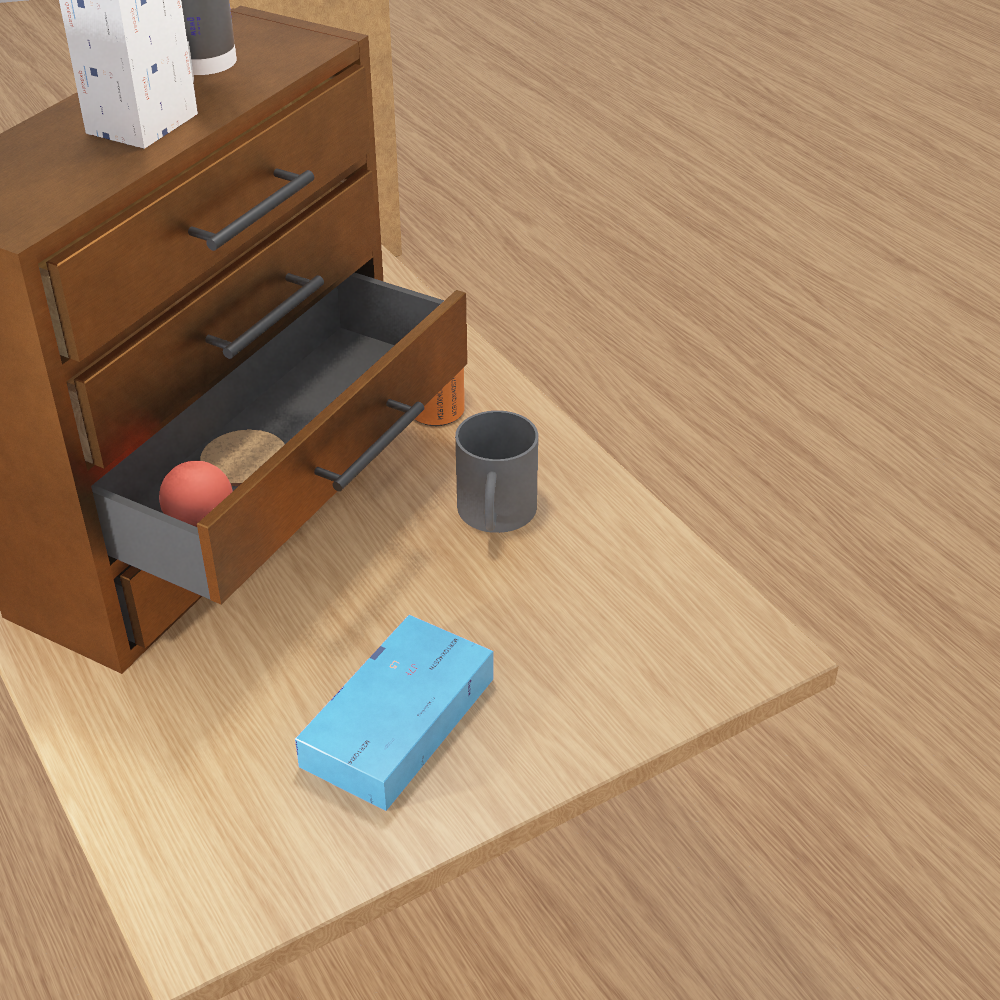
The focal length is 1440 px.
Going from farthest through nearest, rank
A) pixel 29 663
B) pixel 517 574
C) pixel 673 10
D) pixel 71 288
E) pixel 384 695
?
pixel 673 10
pixel 517 574
pixel 29 663
pixel 384 695
pixel 71 288

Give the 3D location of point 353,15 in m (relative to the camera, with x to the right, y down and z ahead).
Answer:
(-0.292, -0.966, 2.868)

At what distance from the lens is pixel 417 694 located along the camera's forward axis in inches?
51.35

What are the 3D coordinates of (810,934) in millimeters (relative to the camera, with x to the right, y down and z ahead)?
(415, 580, 1921)

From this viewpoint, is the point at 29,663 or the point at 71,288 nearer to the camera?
the point at 71,288

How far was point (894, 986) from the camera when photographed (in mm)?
1862

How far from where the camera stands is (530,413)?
169.7 centimetres

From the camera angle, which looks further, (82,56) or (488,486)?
(488,486)

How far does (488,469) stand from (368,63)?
16.53 inches

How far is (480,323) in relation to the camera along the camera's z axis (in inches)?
120.32

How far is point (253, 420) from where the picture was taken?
1.470 metres

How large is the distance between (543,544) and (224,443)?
1.140ft

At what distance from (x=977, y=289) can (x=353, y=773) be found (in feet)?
7.710

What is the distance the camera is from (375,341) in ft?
5.185

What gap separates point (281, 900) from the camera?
3.886ft

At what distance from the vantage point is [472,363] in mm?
1776

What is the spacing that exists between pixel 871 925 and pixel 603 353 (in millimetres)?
1386
